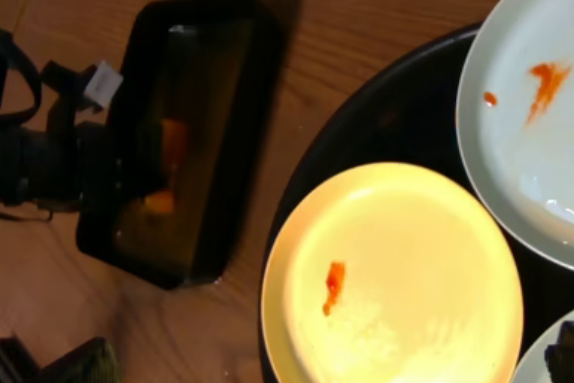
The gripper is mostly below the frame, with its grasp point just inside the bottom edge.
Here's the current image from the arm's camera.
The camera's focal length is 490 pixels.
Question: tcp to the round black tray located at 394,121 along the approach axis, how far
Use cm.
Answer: about 26.6cm

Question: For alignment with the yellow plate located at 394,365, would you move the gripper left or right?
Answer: right

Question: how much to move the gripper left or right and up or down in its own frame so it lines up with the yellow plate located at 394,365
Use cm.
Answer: right by 4.6cm, then down by 16.2cm

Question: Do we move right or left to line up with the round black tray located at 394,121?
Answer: right

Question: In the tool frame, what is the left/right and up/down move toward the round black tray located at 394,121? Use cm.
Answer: right by 5.0cm, then down by 2.7cm

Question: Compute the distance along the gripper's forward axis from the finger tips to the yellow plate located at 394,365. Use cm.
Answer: about 16.7cm

